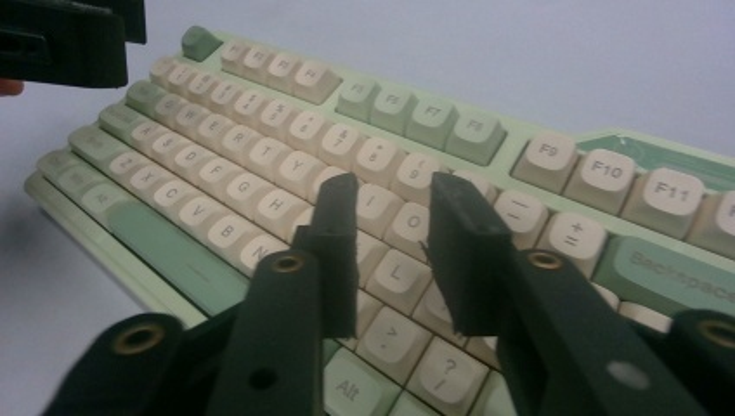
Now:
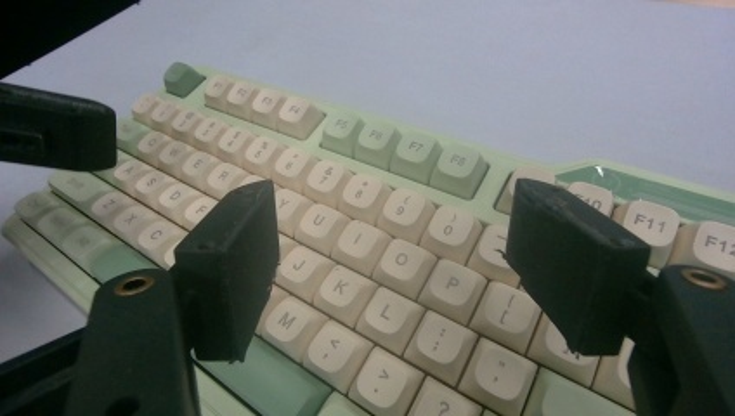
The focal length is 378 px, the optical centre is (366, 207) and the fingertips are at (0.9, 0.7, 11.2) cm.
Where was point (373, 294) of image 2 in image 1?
[384, 255]
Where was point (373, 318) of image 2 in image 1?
[383, 277]
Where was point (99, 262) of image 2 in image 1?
[116, 218]
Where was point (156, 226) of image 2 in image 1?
[172, 184]
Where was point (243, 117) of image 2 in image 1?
[258, 80]
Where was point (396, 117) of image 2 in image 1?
[411, 82]
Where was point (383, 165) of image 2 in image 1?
[399, 130]
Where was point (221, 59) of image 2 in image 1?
[237, 26]
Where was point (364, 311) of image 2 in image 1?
[375, 271]
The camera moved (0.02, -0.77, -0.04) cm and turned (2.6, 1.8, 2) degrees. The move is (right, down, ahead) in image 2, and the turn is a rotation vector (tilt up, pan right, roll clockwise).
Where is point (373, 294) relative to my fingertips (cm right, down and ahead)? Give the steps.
In image 1: (384, 255)
Lens distortion: small
Corrected for the turn = (384, 255) rotated by (-2.6, -1.8, -2) degrees = (374, 272)
Parallax in y = 272 - 294 = -22 px
Pixels from centre = 272 - 207 = 65 px
Depth = (focal length × move down - pixels from centre × move ahead) / parallax = (378 × (-0.77) - 65 × (-0.04)) / (-22) = (-291.06 - (-2.6)) / (-22) = -288.46 / (-22) = 13.1 cm
Right of the camera = (x - centre x) × depth / focal length = (373 - 366) × 13.1 / 378 = 0.2 cm
Down from the camera = (y - centre y) × depth / focal length = (294 - 207) × 13.1 / 378 = 3.0 cm
Offset = (right, down, depth) - fingertips = (0.2, 3.0, 13.1) - (0.9, 0.7, 11.2) = (-0.7, 2.3, 1.9) cm
Is that point where the fingertips would close? no
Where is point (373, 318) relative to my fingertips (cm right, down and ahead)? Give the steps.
In image 1: (383, 277)
Lens distortion: small
Corrected for the turn = (383, 277) rotated by (-2.6, -1.8, -2) degrees = (374, 294)
Parallax in y = 294 - 318 = -24 px
Pixels from centre = 294 - 207 = 87 px
Depth = (focal length × move down - pixels from centre × move ahead) / parallax = (378 × (-0.77) - 87 × (-0.04)) / (-24) = (-291.06 - (-3.48)) / (-24) = -287.58 / (-24) = 12.0 cm
Right of the camera = (x - centre x) × depth / focal length = (373 - 366) × 12.0 / 378 = 0.2 cm
Down from the camera = (y - centre y) × depth / focal length = (318 - 207) × 12.0 / 378 = 3.5 cm
Offset = (right, down, depth) - fingertips = (0.2, 3.5, 12.0) - (0.9, 0.7, 11.2) = (-0.7, 2.8, 0.8) cm
Is that point where the fingertips would close? no
